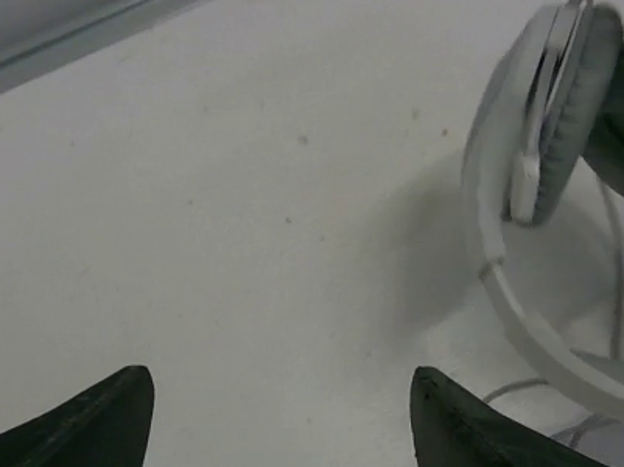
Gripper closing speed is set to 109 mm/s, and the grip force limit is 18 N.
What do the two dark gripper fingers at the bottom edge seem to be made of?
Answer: Black plastic or rubber
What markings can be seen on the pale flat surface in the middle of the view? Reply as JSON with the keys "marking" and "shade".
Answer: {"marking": "small scattered specks", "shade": "dark"}
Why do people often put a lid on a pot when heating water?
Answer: A lid keeps heat and steam in, so the water boils sooner.
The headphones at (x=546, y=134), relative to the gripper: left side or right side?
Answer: right
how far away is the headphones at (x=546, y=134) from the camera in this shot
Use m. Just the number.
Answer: 0.277
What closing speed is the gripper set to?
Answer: The gripper's closing speed is set to 109 mm/s.
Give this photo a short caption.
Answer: White headphones beside a robot gripper
